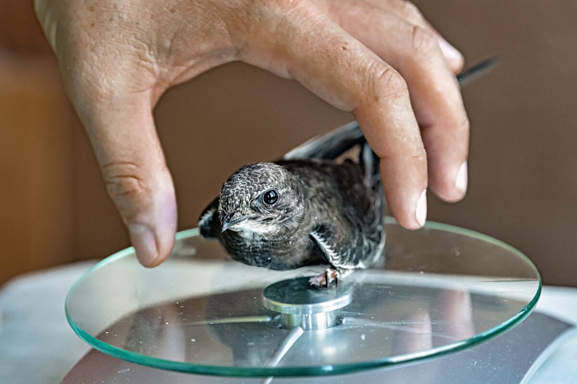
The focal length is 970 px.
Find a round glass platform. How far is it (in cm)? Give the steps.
Position in the image: (301, 315)
Opposite edges: (69, 319), (540, 288)
Span in the image = sqrt((540 - 69)**2 + (319 - 288)**2) = 472 px
Real span ~ 14.9 cm
Depth = focal length * real span / span in the image = 970 * 14.9 / 472 = 30.6 cm
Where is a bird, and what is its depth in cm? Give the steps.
Position in the image: (307, 207)
Opposite edges: (224, 246), (494, 62)
Span in the image = sqrt((494 - 224)**2 + (246 - 62)**2) = 327 px
Real span ~ 11.1 cm
Depth = focal length * real span / span in the image = 970 * 11.1 / 327 = 32.9 cm
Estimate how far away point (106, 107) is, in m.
0.315
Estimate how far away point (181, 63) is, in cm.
34.0
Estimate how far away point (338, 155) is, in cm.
38.8
